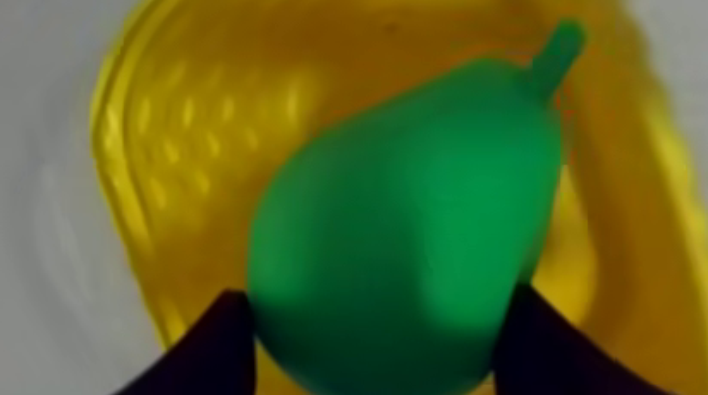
camera-to-spot at pixel 79,115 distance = 396 mm
pixel of the yellow basket = 305,23
lens-to-spot at pixel 24,380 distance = 453 mm
